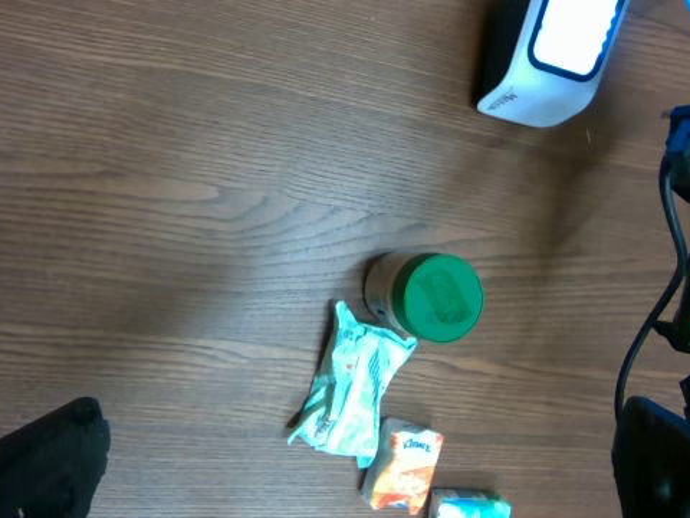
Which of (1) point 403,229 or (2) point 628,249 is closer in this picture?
(1) point 403,229

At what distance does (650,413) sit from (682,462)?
1.0cm

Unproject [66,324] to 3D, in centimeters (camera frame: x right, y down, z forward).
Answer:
(-20.9, 4.9, 34.4)

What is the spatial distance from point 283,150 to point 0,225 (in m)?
0.217

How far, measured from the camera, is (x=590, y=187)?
483 millimetres

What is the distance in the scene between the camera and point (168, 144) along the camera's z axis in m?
0.362

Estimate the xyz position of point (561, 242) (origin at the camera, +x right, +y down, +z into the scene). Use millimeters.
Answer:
(218, -17, 474)

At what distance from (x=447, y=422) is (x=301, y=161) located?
276mm

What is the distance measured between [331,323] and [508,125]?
0.254 metres

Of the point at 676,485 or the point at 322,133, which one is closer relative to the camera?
the point at 676,485

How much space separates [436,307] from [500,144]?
0.200 m

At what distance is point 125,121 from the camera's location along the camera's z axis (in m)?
0.352

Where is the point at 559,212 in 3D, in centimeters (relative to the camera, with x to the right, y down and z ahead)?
(21.6, -4.7, 47.3)

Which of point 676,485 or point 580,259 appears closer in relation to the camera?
point 676,485

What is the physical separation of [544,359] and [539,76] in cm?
26.8

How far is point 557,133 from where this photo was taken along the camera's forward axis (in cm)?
46.9

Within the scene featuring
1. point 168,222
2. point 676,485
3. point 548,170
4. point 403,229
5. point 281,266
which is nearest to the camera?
point 676,485

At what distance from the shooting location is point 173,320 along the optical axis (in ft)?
1.201

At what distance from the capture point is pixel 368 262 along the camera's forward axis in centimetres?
41.3

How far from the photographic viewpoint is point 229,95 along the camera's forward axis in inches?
14.75

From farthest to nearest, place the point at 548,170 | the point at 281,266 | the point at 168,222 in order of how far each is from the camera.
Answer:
the point at 548,170, the point at 281,266, the point at 168,222

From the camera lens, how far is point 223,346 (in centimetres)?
37.8

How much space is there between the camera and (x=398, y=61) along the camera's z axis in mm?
417
